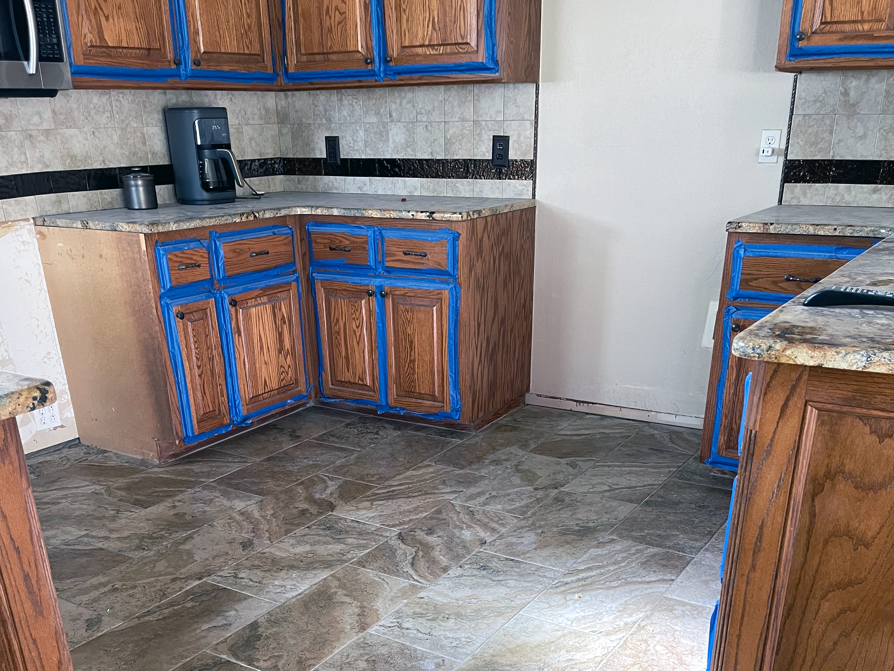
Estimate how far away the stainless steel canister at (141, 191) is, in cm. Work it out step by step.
Edge pixels: (138, 169), (138, 209)
Physical size ≈ 15.9 cm
Size in pixels = 209 − 169 = 40 px
Focal length ≈ 750 px
Distance from the camera = focal length × physical size ÷ size in pixels = 750 × 15.9 ÷ 40 = 298.1 cm
